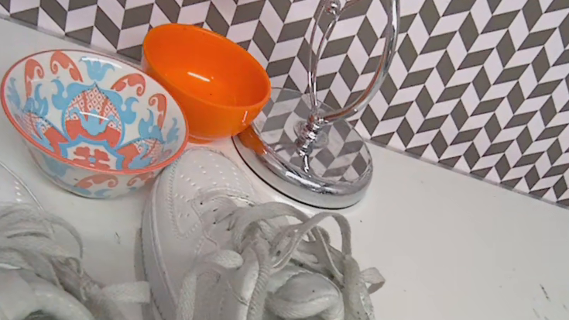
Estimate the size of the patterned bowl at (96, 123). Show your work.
Actual size ~ 12.7 cm
Edge pixels: (34, 53), (150, 181)
Size in pixels = sqrt((150 - 34)**2 + (181 - 53)**2) = 173 px
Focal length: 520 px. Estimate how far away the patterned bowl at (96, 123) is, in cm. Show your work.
Depth = focal length * actual size / size in pixels = 520 * 12.7 / 173 = 38.2 cm
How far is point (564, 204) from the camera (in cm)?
72.0
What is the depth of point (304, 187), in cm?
48.2
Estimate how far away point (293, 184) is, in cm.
48.0
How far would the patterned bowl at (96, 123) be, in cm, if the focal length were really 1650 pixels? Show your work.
Depth = focal length * actual size / size in pixels = 1650 * 12.7 / 173 = 121.1 cm
